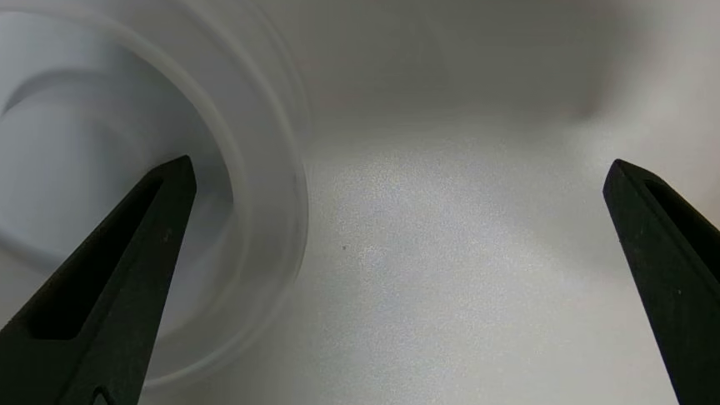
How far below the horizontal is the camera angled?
64°
